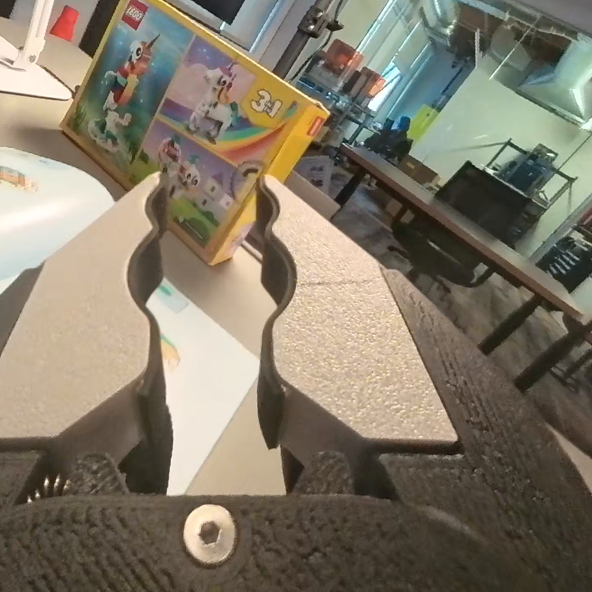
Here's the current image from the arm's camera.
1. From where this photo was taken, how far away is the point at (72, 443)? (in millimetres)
About 63 millimetres.
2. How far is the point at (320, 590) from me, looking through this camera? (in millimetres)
About 53 millimetres.
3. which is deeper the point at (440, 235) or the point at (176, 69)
The point at (440, 235).
